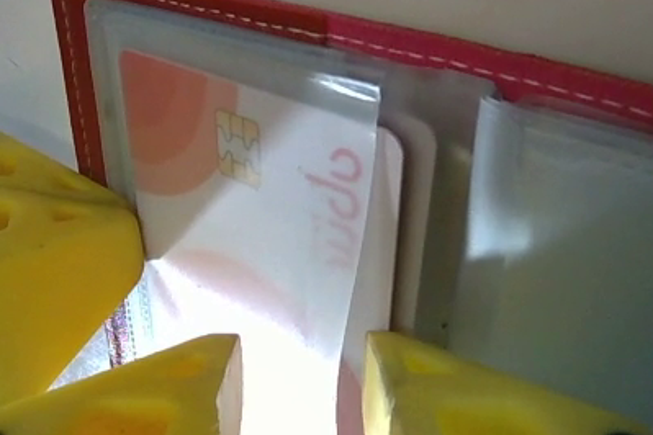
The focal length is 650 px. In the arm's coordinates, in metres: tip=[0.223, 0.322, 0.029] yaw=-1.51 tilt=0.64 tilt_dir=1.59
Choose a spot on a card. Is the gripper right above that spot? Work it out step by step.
Card: pixel (264, 219)
Spot straight below the gripper: (337, 332)
Offset right in the image ≈ -0.014 m
Offset up in the image ≈ 0.015 m
Image right, in the arm's axes = (cos(yaw), sin(yaw)) = (cos(-1.51), sin(-1.51)) = (0.061, -0.998)
Image up, in the arm's axes = (-sin(yaw), cos(yaw)) = (0.998, 0.061)
Move = offset right × image right + offset up × image up = -0.014 × (0.061, -0.998) + 0.015 × (0.998, 0.061) = (0.014, 0.015) m
Target = tip + move = (0.223, 0.322) + (0.014, 0.015) = (0.237, 0.337) m
Length of the move = √(0.014² + 0.015²) = 0.021 m
Lined up (within 0.02 m)? 0.021 ≥ 0.02, so no
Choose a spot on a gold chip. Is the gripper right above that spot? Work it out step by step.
Gold chip: pixel (241, 144)
Spot straight below the gripper: (337, 332)
Offset right in the image ≈ -0.018 m
Offset up in the image ≈ 0.027 m
Image right, in the arm's axes = (cos(yaw), sin(yaw)) = (cos(-1.51), sin(-1.51)) = (0.061, -0.998)
Image up, in the arm's axes = (-sin(yaw), cos(yaw)) = (0.998, 0.061)
Move = offset right × image right + offset up × image up = -0.018 × (0.061, -0.998) + 0.027 × (0.998, 0.061) = (0.026, 0.020) m
Target = tip + move = (0.223, 0.322) + (0.026, 0.020) = (0.249, 0.342) m
Length of the move = √(0.026² + 0.020²) = 0.033 m
Lined up (within 0.02 m)? 0.033 ≥ 0.02, so no
